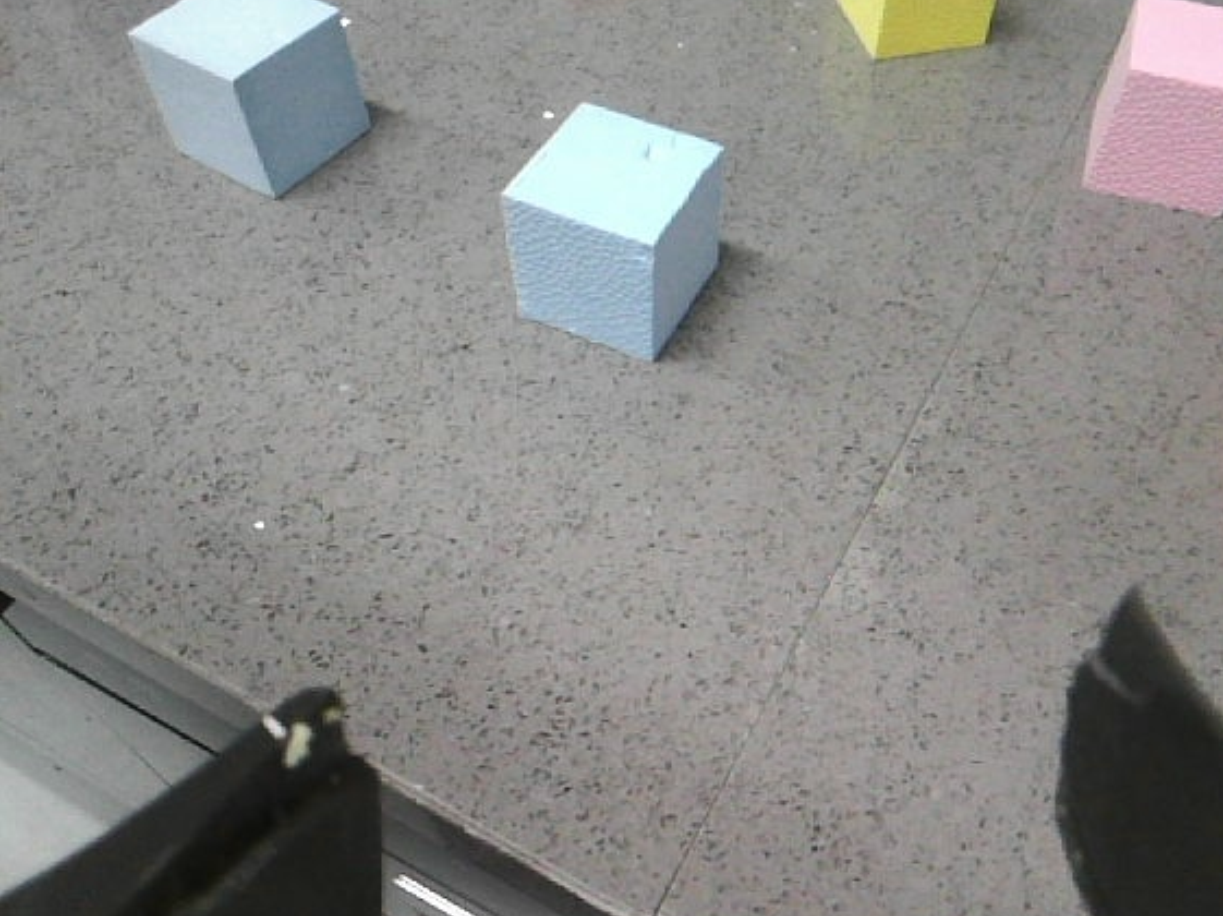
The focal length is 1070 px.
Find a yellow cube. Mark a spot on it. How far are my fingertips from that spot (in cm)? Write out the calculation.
Where the fingertips would meet: pixel (716, 758), depth ≈ 11.7 cm
Yellow cube: pixel (905, 9), depth ≈ 51.5 cm
Forward = object depth − fingertip depth = 51.5 − 11.7 = 39.8 cm
Right of the fingertips ≈ 10.0 cm
Down from the fingertips ≈ -24.8 cm
Straight-line distance = √(forward² + right² + down²) = √(39.8² + 10.0² + (-24.8)²) = 47.9 cm
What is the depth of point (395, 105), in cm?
50.2
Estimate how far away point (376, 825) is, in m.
0.119
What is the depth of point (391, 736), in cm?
31.7
